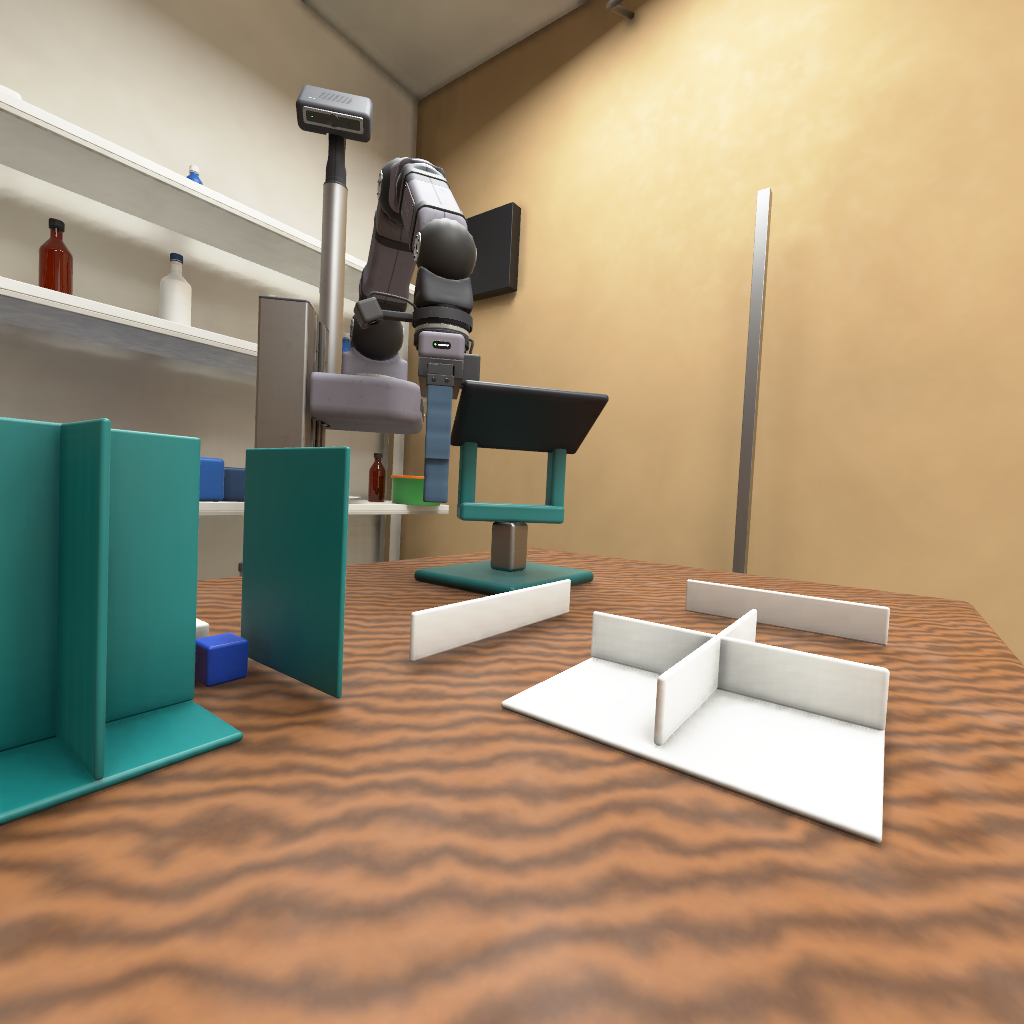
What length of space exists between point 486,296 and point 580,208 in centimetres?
44.6

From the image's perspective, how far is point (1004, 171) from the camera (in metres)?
1.120

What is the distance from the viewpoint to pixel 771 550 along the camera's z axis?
54.88 inches

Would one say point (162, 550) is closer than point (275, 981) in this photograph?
No

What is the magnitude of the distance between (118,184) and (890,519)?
2.017 m

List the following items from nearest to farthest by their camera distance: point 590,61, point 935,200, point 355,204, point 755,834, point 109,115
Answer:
point 755,834 < point 935,200 < point 109,115 < point 590,61 < point 355,204

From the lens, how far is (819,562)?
132.8cm

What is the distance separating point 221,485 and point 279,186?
1.134m

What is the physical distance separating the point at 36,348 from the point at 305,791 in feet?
5.381

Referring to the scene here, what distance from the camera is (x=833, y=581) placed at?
1.309 metres

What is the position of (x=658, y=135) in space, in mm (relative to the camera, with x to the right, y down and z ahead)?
(449, -1154, 1577)

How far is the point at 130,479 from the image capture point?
0.222 metres

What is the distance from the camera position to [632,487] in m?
1.630

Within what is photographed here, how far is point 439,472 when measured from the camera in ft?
1.736

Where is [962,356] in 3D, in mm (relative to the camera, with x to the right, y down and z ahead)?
(1017, -351, 1162)

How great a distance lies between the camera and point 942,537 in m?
1.183

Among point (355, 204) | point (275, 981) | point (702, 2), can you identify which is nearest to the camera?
point (275, 981)

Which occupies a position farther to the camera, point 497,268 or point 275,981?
point 497,268

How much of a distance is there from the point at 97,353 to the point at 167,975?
5.632ft

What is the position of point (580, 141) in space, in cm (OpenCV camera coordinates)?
(23.1, -125.1, 173.7)

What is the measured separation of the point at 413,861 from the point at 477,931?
3.1 cm

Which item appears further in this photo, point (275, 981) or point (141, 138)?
point (141, 138)

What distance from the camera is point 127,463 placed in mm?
220
